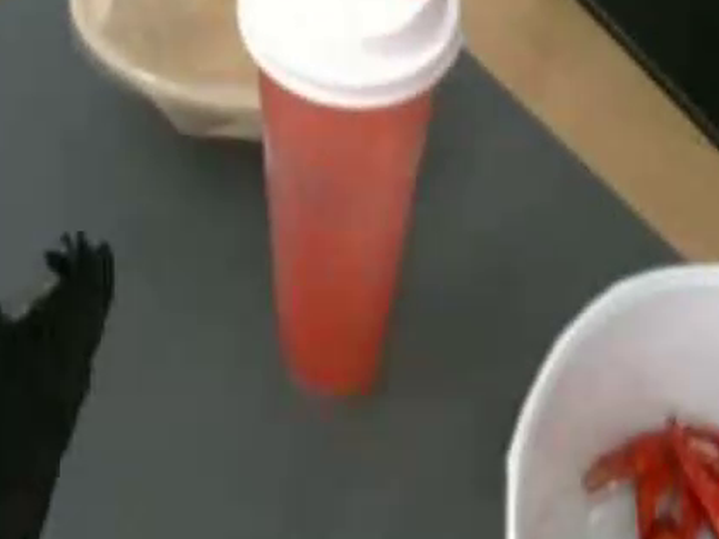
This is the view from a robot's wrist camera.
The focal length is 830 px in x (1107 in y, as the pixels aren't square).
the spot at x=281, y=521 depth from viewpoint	0.416 metres
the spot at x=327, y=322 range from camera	0.409 metres
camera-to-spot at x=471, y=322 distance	0.484 metres
